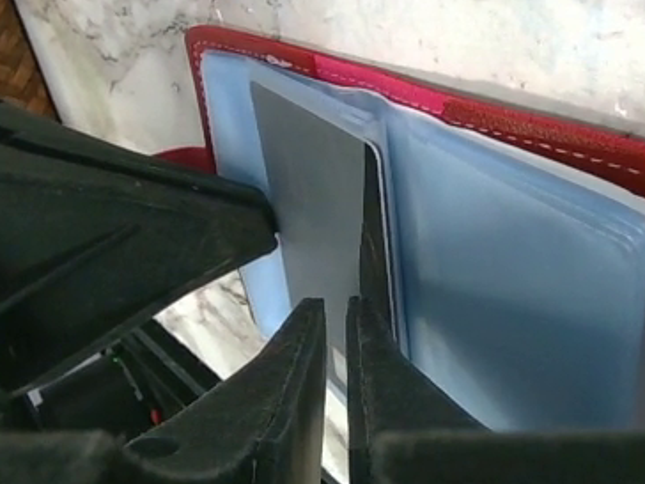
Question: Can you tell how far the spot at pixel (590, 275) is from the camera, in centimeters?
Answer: Seen from the camera, the spot at pixel (590, 275) lies at a depth of 10.2 centimeters.

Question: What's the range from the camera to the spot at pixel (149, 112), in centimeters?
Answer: From where the picture was taken, the spot at pixel (149, 112) is about 26.1 centimeters away.

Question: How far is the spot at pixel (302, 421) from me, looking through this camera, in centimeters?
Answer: In camera coordinates, the spot at pixel (302, 421) has a depth of 9.8 centimeters.

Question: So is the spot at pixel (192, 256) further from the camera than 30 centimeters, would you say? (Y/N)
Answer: N

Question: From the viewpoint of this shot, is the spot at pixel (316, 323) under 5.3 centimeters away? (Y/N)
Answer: N

